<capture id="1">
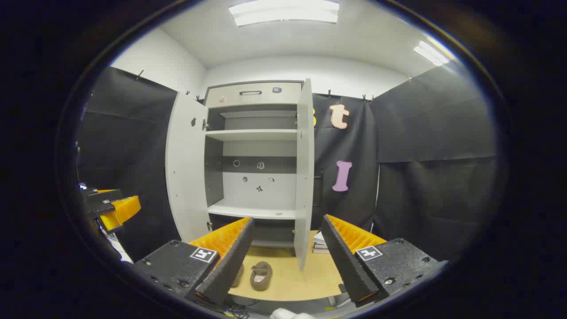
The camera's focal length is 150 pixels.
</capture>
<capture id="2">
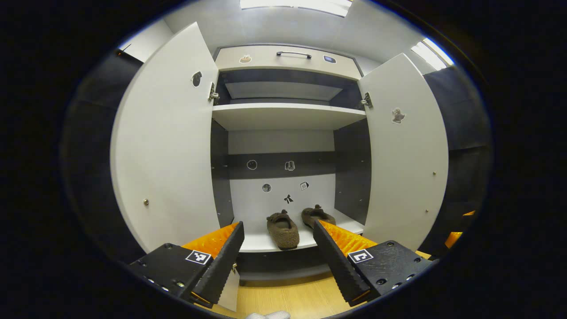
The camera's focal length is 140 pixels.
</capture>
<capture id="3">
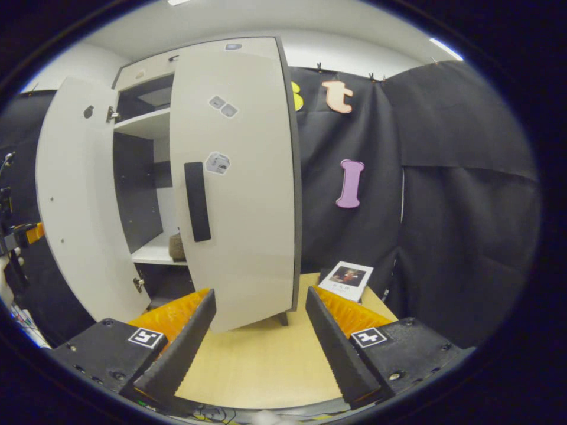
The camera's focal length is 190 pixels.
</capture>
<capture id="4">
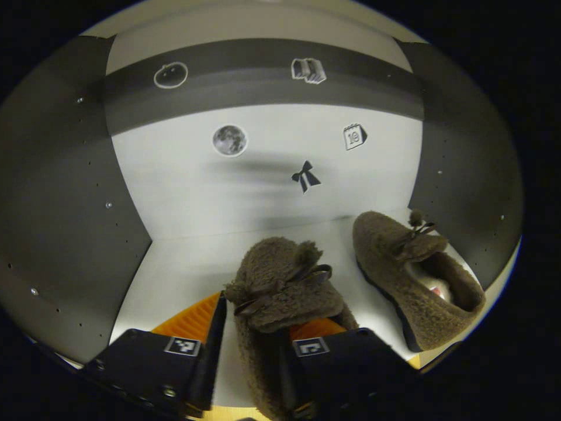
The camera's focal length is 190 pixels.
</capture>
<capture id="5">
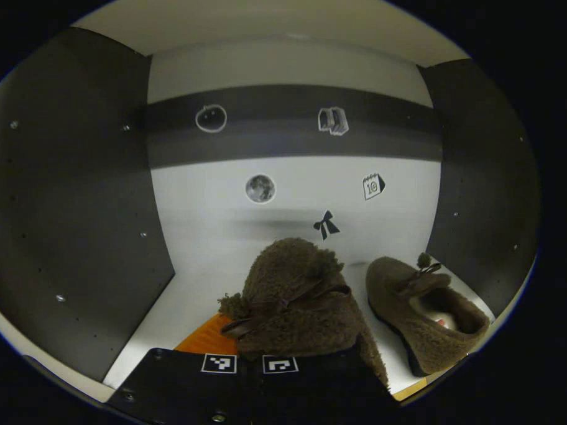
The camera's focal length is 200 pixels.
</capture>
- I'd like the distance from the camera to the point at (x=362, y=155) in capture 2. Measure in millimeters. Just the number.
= 435
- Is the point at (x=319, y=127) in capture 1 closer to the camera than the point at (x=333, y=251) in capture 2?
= nope
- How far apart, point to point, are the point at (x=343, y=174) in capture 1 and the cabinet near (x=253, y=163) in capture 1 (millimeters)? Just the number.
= 756
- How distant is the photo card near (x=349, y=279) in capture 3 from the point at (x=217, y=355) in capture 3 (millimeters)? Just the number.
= 577
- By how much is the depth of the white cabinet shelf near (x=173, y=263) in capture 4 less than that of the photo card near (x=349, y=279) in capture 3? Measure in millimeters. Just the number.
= 463
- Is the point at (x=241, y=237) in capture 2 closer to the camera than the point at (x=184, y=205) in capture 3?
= yep
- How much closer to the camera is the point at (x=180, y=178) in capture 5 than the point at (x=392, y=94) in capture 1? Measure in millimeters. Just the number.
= 562
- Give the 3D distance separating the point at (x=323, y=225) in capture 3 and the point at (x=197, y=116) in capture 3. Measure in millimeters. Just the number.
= 895
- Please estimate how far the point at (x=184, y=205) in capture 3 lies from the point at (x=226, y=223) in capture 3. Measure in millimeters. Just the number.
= 89
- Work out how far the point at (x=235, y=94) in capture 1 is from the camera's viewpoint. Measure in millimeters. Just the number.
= 621
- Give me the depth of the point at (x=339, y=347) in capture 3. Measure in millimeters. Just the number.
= 68
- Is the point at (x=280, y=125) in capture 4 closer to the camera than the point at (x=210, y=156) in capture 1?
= yep
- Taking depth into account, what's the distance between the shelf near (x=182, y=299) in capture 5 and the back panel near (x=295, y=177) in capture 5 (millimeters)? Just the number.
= 248
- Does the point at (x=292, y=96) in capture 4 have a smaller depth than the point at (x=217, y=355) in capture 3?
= yep
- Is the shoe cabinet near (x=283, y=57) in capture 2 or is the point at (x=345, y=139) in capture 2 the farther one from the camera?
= point at (x=345, y=139) in capture 2
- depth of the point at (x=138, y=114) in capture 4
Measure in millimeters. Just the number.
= 145
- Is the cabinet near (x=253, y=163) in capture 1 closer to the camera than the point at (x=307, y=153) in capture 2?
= nope
